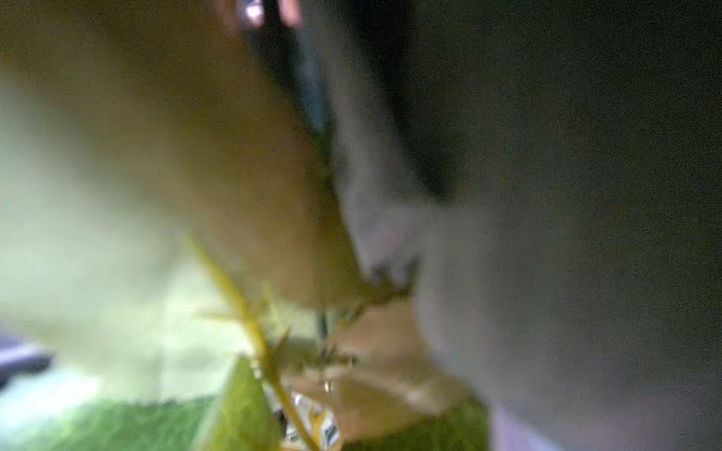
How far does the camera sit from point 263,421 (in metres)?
0.063

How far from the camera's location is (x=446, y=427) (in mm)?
62

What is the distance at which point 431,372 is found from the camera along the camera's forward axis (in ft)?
0.268

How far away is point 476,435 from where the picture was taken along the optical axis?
0.076m

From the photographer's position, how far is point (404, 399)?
8.3 cm

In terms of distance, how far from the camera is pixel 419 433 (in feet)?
0.255
